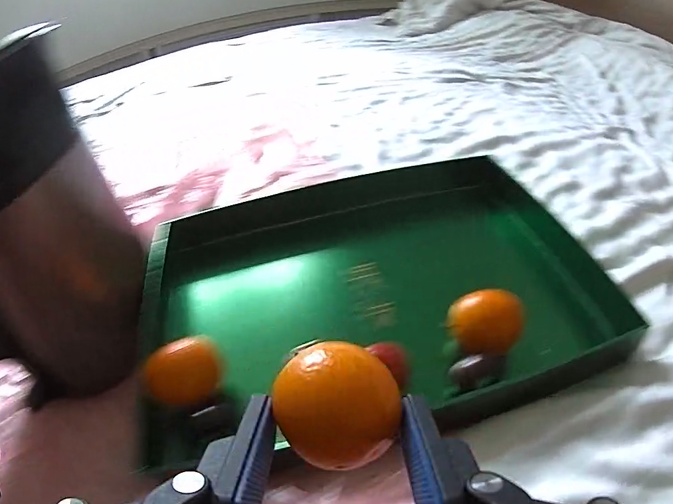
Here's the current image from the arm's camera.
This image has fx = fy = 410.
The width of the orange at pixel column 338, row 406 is 1.4 inches.
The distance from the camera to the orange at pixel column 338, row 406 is 4.1 inches.
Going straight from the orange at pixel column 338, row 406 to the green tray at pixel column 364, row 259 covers 8.3 inches.
